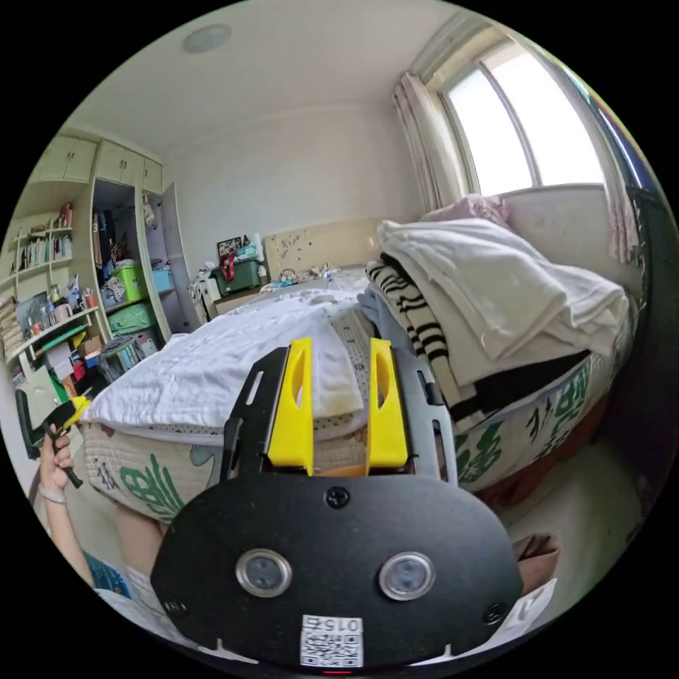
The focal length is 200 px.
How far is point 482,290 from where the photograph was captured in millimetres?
180

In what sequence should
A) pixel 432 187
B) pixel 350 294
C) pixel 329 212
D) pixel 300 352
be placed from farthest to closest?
pixel 329 212
pixel 432 187
pixel 350 294
pixel 300 352

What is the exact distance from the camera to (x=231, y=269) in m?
2.089

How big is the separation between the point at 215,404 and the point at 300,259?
8.480 feet

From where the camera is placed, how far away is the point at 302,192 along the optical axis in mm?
2175

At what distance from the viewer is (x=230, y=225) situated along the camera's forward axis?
7.157 feet

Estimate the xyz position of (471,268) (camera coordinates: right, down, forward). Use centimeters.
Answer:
(15.6, -9.1, 19.8)

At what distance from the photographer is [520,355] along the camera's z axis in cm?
14.8

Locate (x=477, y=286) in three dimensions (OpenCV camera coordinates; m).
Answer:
(0.151, -0.065, 0.186)

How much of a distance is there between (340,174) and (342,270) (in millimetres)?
1404

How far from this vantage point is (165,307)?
2.197m

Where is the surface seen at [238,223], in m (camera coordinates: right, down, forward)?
(-1.371, -1.636, 2.193)

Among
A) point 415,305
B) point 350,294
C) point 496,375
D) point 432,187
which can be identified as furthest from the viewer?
point 432,187

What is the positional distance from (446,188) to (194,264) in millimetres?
3322

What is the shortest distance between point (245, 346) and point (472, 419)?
0.374m

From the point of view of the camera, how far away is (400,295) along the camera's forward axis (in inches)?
12.28

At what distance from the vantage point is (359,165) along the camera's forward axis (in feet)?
6.786

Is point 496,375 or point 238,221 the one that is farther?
point 238,221

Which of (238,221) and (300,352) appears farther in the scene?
(238,221)

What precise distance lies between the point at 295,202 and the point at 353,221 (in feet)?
2.734

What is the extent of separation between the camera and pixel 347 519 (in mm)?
39

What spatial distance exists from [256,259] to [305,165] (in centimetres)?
147.4
